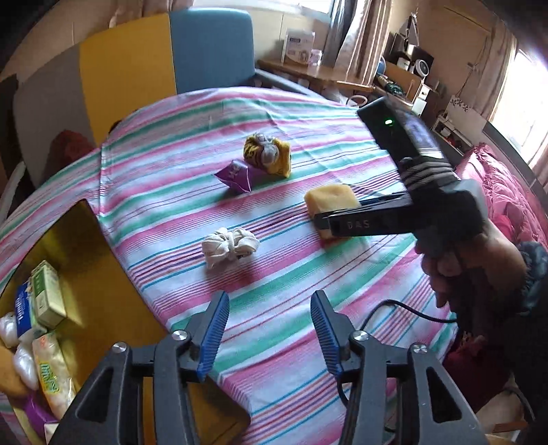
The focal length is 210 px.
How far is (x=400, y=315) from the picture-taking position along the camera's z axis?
194 mm

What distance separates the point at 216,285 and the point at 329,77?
42.25 inches

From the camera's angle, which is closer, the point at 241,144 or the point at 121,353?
the point at 121,353

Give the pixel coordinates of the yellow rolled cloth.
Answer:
(268, 154)

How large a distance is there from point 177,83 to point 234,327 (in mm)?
879

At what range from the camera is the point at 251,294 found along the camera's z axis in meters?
0.195

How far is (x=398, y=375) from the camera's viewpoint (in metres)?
0.061

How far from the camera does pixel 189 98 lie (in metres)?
0.350

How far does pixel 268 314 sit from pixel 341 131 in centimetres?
44.4

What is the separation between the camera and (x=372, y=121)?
124mm

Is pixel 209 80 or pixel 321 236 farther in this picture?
pixel 209 80

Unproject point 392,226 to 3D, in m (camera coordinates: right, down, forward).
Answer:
(0.083, -0.009, 0.125)

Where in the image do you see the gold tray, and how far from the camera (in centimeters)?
[87, 246], 19.4 centimeters

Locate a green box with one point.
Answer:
(48, 294)

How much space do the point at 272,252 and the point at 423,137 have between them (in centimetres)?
18.4

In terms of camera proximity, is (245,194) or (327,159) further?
(327,159)

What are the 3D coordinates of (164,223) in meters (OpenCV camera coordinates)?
(-0.124, -0.018, 0.228)

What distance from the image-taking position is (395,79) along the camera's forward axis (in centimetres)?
129.3

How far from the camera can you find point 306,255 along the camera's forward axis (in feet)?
0.754

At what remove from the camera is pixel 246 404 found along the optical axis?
0.441 ft
